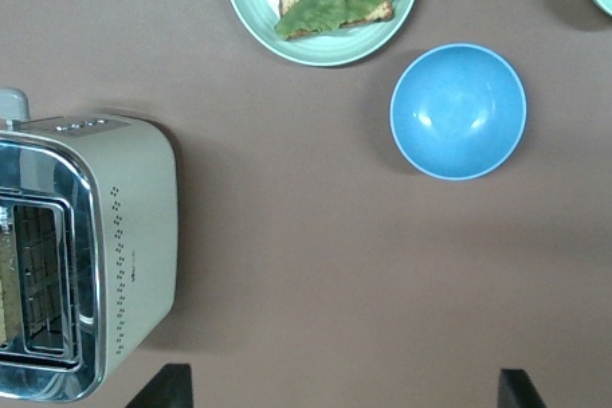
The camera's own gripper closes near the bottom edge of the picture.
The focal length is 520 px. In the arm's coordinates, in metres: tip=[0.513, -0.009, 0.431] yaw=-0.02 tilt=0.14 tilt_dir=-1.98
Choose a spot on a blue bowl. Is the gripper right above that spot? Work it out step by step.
Blue bowl: at (459, 101)
Spot straight below the gripper: (389, 173)
Error right in the image: about 0.077 m
Error up in the image: about 0.080 m
Image right, in the arm's axes = (cos(yaw), sin(yaw)) = (cos(-0.02), sin(-0.02)) = (1.000, -0.020)
Image up, in the arm's axes = (-sin(yaw), cos(yaw)) = (0.020, 1.000)
Move = error right * image right + error up * image up = 0.077 * (1.000, -0.020) + 0.080 * (0.020, 1.000) = (0.079, 0.078) m
New position = tip + move = (0.513, -0.009) + (0.079, 0.078) = (0.592, 0.069) m
Length of the move = sqrt(0.079^2 + 0.078^2) = 0.111 m
Lined up (within 0.02 m)? 0.111 >= 0.02, so no
